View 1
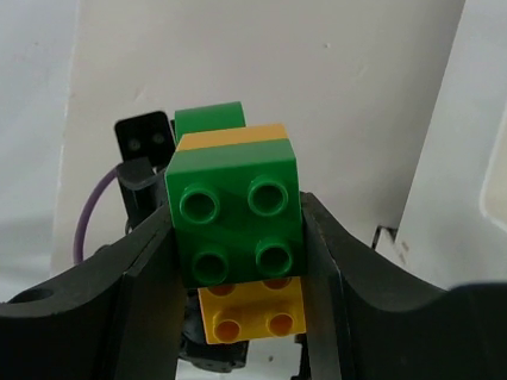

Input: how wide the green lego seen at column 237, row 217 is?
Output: 3.1 centimetres
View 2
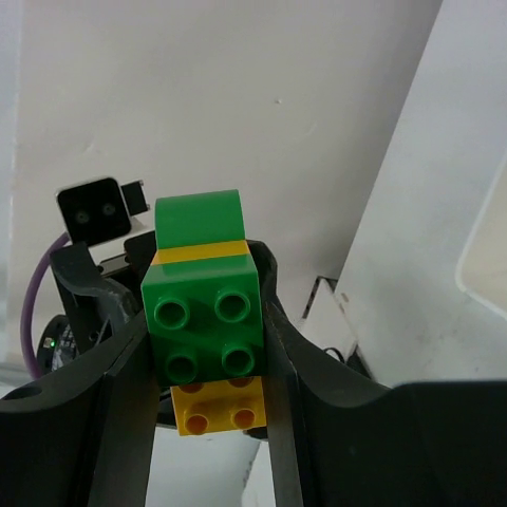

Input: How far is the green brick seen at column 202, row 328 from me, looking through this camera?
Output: 11.5 centimetres
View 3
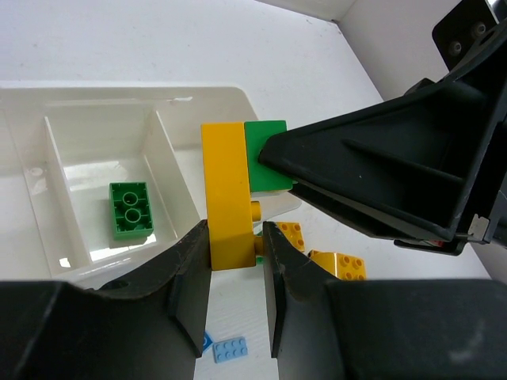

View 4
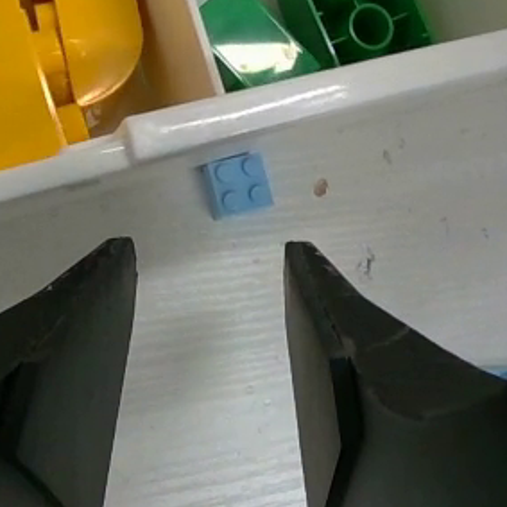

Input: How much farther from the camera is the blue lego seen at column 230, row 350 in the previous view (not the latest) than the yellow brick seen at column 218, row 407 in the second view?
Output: 14.5 centimetres
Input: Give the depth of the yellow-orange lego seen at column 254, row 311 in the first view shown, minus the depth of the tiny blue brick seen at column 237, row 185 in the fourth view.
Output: -6.4 centimetres
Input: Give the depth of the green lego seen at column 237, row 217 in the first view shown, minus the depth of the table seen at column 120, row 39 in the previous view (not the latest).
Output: -27.4 centimetres
